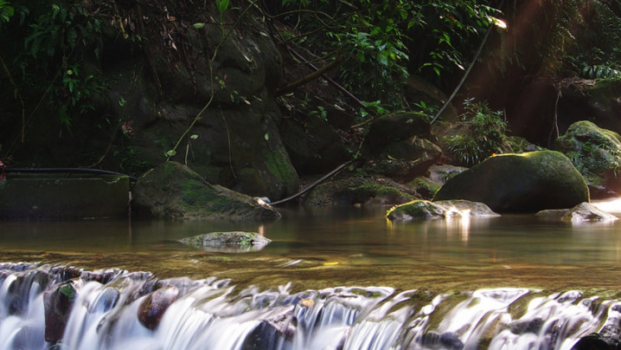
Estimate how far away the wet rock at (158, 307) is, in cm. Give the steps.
Edges: (171, 286), (143, 326)
Actual size: about 21.5 cm
Size in the image = sqrt((171 - 143)^2 + (326 - 286)^2) = 49 px
Focal length: about 830 px
Depth = focal length * actual size / size in the image = 830 * 21.5 / 49 = 364.2 cm
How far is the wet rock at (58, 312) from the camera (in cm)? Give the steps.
Edges: (69, 281), (50, 343)
Actual size: about 30.1 cm
Size in the image = sqrt((69 - 50)^2 + (343 - 281)^2) = 65 px
Depth = focal length * actual size / size in the image = 830 * 30.1 / 65 = 384.4 cm
